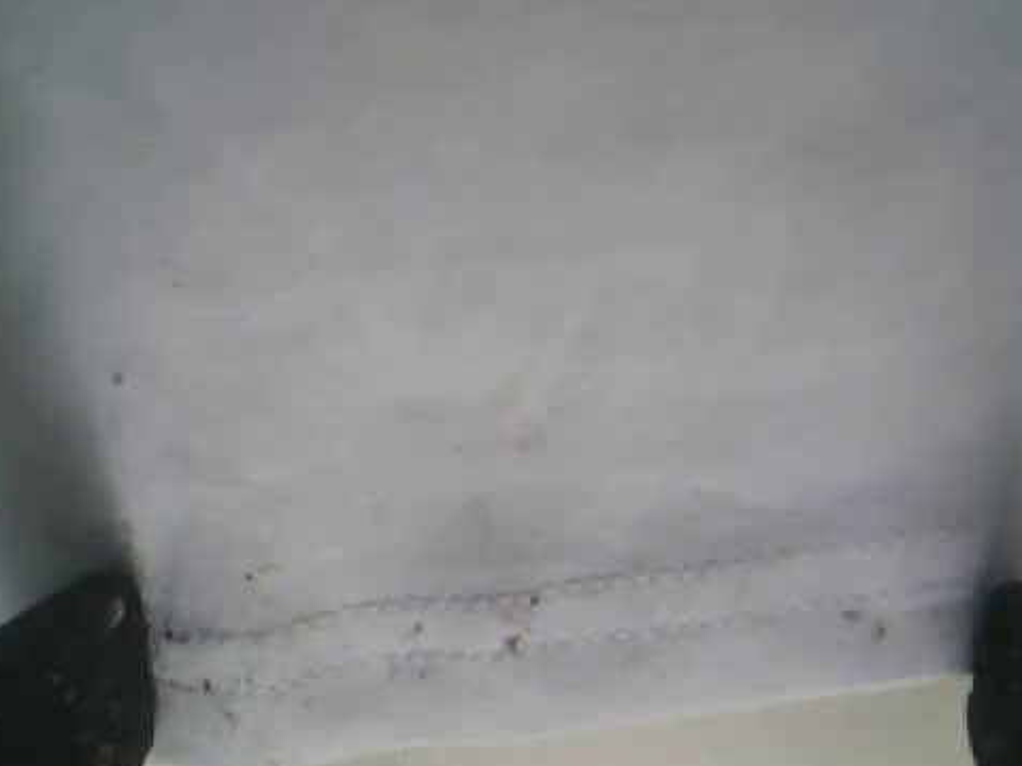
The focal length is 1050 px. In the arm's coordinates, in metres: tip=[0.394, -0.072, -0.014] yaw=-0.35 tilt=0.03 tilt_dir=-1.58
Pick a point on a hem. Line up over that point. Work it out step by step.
Hem: at (524, 630)
Going straight down, the gripper lands at: (557, 646)
Error right in the image ≈ -0.004 m
Error up in the image ≈ 0.001 m
Image right, in the arm's axes = (cos(yaw), sin(yaw)) = (cos(-0.35), sin(-0.35)) = (0.939, -0.343)
Image up, in the arm's axes = (-sin(yaw), cos(yaw)) = (0.343, 0.939)
Move = error right · image right + error up · image up = -0.004 · (0.939, -0.343) + 0.001 · (0.343, 0.939) = (-0.003, 0.002) m
Target = tip + move = (0.394, -0.072) + (-0.003, 0.002) = (0.391, -0.070) m
Length of the move = √((-0.003)² + 0.002²) = 0.004 m
Already lined up (within 0.02 m)? 0.004 < 0.02, so yes
